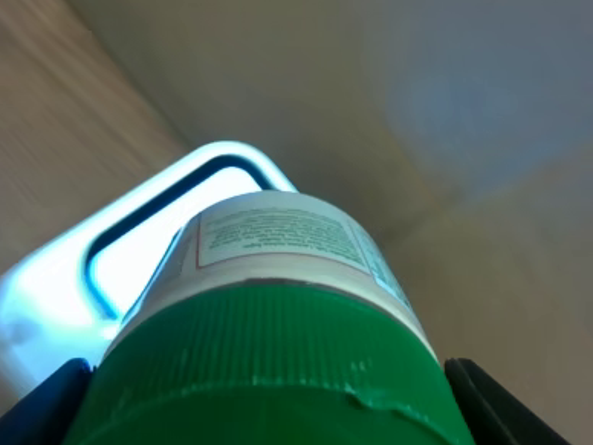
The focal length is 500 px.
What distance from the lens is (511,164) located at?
0.673 ft

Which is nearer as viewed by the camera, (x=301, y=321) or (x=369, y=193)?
(x=301, y=321)

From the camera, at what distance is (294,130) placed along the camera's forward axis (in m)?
0.263

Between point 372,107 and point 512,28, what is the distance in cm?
6.8

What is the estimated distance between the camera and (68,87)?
0.290 meters

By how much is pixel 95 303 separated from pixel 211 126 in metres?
0.151

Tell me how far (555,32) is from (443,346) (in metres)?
0.165

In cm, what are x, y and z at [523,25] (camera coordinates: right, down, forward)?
(8.3, -7.2, 18.0)

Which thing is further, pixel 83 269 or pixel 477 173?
pixel 477 173

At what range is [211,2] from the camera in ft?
0.848

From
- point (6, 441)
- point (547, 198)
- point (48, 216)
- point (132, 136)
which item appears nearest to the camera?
point (6, 441)

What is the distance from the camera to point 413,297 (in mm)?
266

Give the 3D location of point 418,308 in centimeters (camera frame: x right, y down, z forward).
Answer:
(6.5, 4.5, 26.8)

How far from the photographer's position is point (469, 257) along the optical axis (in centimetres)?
23.7

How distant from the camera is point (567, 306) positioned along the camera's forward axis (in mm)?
219

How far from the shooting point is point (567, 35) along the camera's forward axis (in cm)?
17.3

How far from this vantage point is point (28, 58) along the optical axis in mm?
284

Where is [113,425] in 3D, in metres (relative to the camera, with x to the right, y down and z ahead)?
(-0.023, 0.025, 0.061)

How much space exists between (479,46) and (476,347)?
149 millimetres

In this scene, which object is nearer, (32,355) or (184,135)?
(32,355)

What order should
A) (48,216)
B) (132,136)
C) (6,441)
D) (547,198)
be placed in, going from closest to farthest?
(6,441)
(547,198)
(48,216)
(132,136)

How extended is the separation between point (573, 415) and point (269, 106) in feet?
0.705

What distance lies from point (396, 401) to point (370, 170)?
191 millimetres
